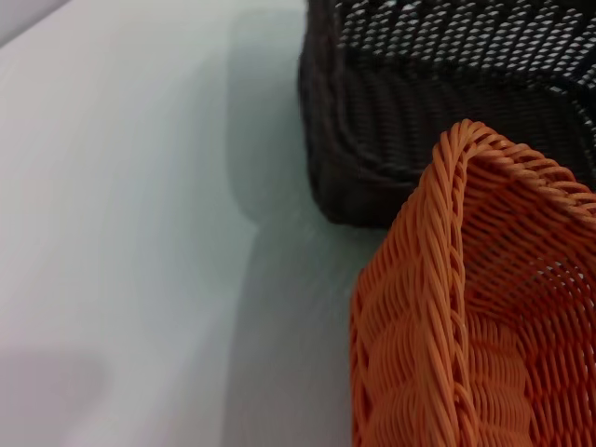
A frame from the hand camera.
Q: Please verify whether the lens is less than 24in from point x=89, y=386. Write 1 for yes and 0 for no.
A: 1
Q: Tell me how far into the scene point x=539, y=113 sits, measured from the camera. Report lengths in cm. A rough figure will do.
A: Estimated at 48cm.
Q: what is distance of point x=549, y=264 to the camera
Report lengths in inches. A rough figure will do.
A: Looks like 12in.
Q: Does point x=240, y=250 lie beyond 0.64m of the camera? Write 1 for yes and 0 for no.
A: 0
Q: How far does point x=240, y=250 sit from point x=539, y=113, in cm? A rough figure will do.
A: About 29cm apart.
